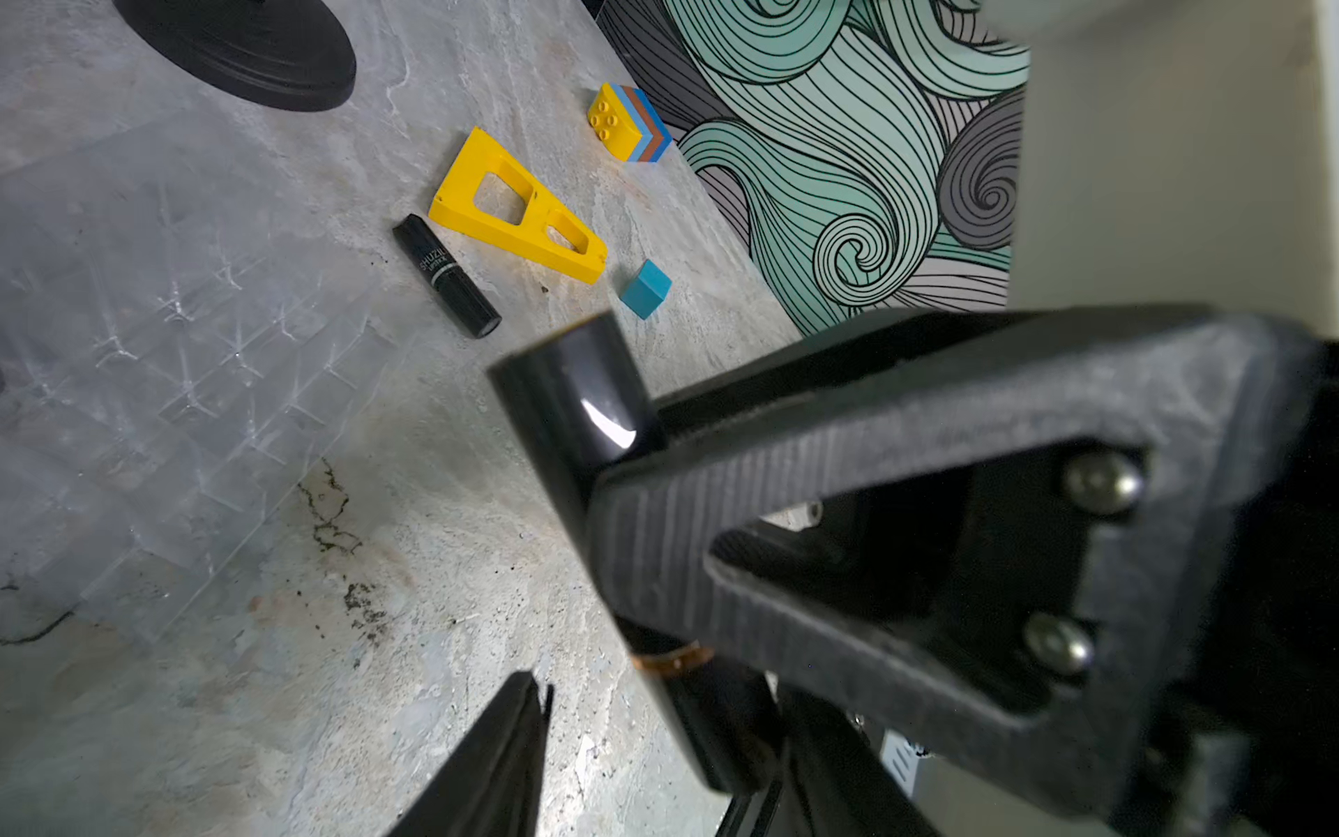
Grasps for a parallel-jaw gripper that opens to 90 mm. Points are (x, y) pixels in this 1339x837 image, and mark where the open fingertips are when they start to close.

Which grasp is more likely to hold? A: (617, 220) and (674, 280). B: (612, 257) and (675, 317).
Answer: B

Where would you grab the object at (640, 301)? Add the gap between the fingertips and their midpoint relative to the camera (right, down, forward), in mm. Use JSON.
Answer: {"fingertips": [[618, 275], [663, 314]], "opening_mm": 50, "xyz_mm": [-18, -106, 408]}

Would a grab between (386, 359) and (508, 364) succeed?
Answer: No

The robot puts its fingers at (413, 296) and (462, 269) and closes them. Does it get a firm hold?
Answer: Yes

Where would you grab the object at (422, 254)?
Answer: [[384, 227], [492, 343]]

